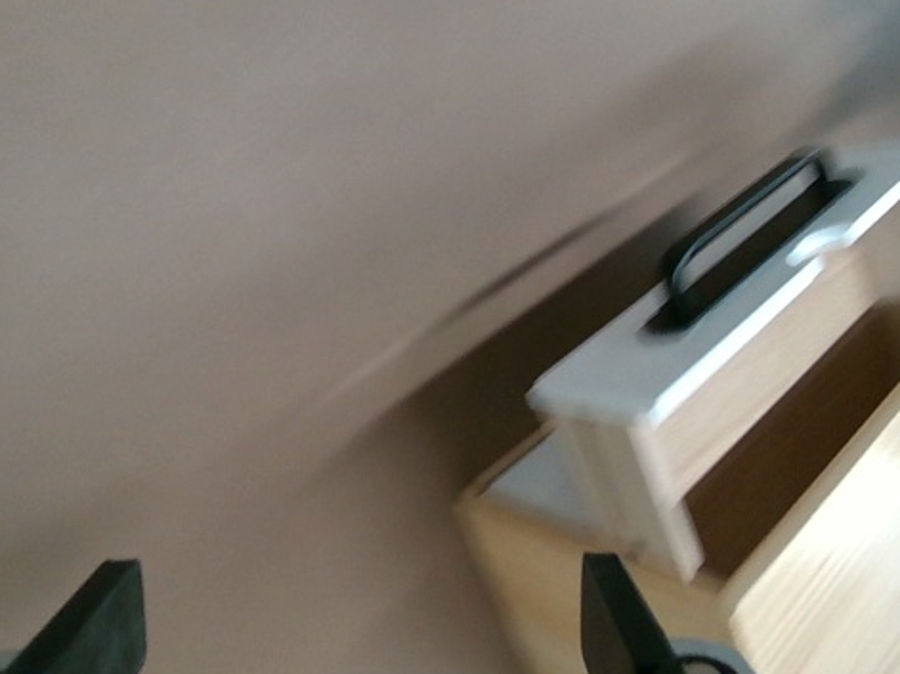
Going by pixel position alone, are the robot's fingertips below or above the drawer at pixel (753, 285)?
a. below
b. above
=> a
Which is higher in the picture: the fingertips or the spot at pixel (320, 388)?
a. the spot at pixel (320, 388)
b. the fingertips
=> a
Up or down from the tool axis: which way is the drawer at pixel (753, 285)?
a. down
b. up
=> b
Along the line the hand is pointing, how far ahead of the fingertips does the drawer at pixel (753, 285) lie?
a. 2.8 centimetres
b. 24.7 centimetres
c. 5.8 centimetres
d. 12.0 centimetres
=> b
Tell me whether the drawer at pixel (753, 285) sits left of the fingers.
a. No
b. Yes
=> a
